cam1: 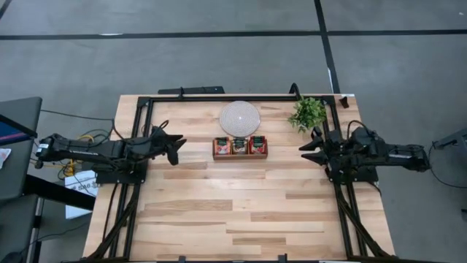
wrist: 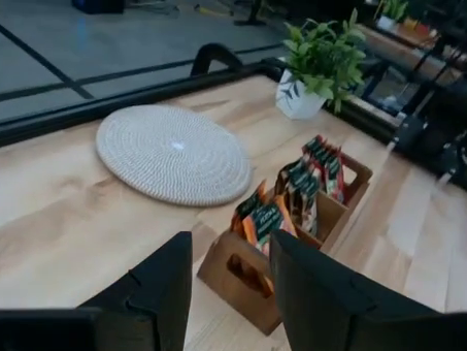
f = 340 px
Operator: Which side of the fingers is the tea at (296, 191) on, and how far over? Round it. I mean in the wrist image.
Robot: 8 cm to the right
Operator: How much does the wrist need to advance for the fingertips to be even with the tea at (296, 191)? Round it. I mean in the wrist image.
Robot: 20 cm
